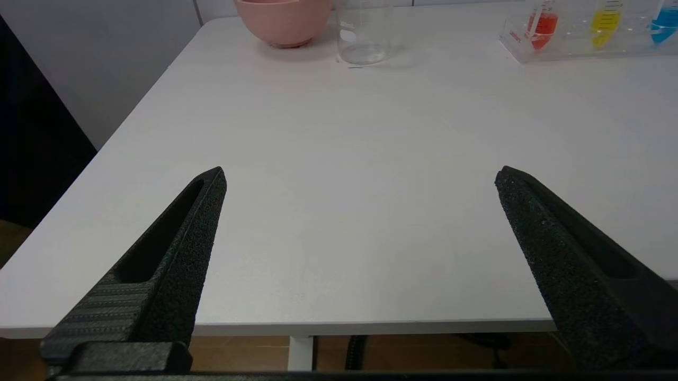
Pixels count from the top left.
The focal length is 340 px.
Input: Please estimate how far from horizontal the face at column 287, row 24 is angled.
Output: ~70°
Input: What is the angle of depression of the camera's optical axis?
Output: ~46°
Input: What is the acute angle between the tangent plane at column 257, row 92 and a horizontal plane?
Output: ~0°
